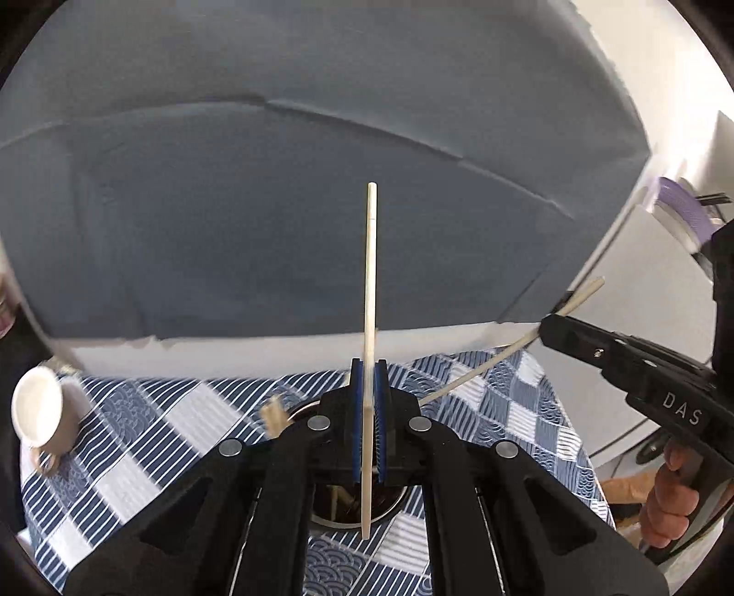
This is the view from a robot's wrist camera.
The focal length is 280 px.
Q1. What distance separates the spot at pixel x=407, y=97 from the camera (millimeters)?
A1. 207 millimeters

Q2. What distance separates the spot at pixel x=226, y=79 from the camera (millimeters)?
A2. 148 millimeters

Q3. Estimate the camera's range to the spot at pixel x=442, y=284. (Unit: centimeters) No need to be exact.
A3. 44 centimeters

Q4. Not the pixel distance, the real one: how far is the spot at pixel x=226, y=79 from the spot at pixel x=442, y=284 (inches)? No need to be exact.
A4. 16 inches

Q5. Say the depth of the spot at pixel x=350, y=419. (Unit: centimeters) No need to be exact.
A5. 8 centimeters

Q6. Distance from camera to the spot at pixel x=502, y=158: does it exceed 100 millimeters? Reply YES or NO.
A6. YES

